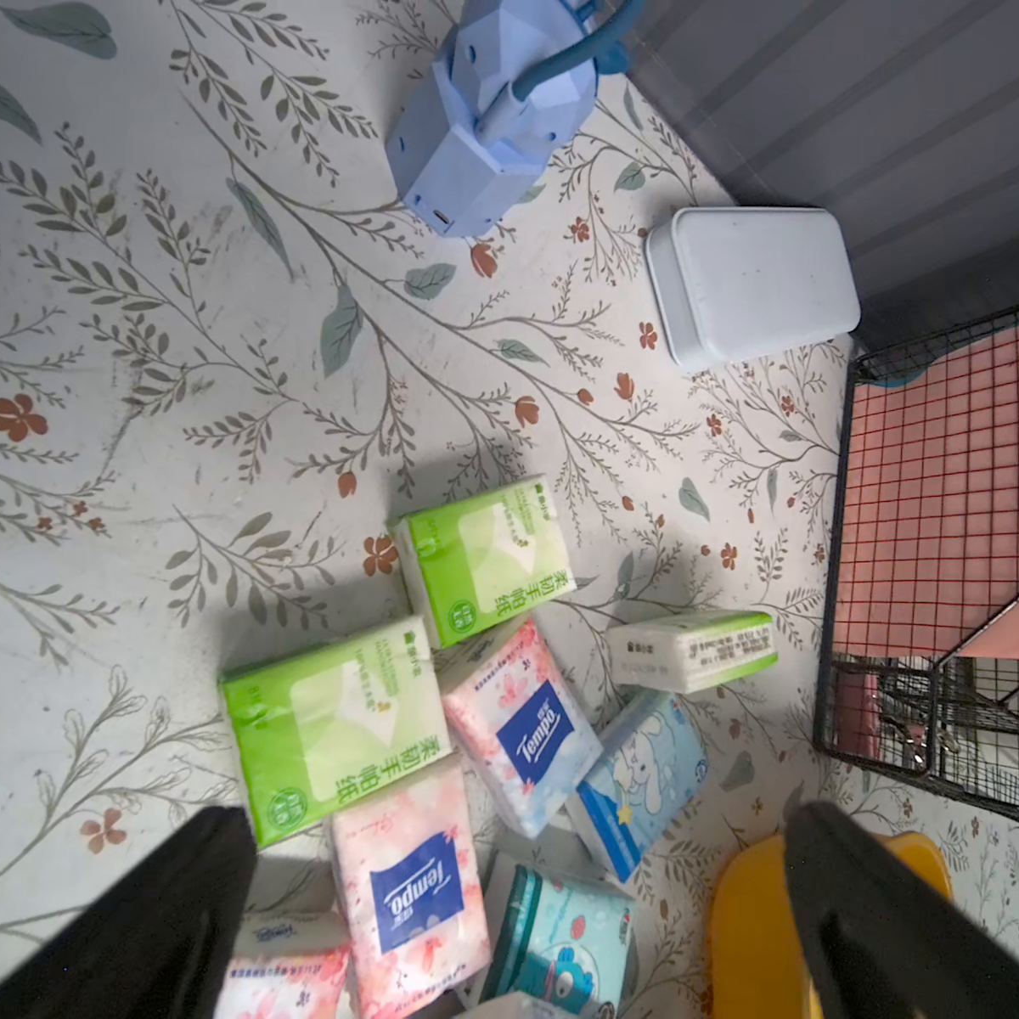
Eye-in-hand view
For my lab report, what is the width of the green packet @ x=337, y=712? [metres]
The span of the green packet @ x=337, y=712 from edge to edge is 0.070m.
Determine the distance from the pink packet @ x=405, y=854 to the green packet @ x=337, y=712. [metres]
The Euclidean distance from the pink packet @ x=405, y=854 to the green packet @ x=337, y=712 measures 0.056m.
